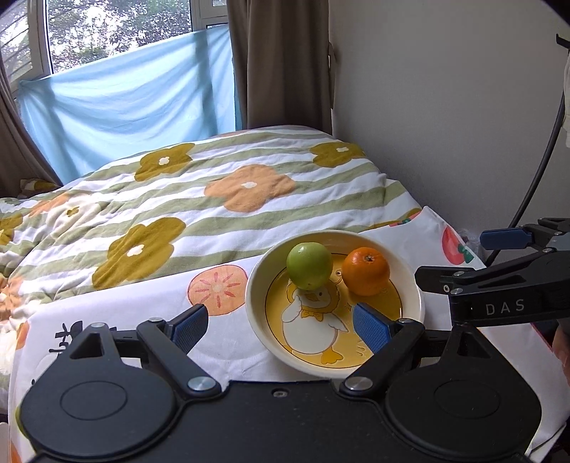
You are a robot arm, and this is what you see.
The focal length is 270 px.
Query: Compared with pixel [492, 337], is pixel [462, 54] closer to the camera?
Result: no
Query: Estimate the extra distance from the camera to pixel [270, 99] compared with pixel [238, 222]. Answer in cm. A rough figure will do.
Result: ~54 centimeters
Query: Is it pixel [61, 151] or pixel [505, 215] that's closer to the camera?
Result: pixel [505, 215]
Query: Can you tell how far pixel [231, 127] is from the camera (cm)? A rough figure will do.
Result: ~144 centimeters
